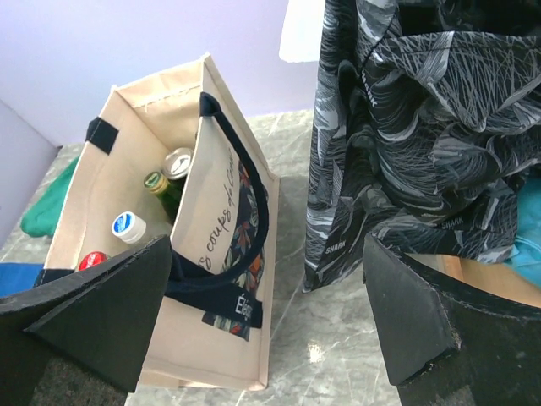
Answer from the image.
### Gripper's leading side when heading for the dark bottle at pixel (156, 183), camera view: right or left?
left

### If each half of the frame held a separate inventory, which half's inventory, right or left, would contain the white cap at pixel (128, 227)?
left

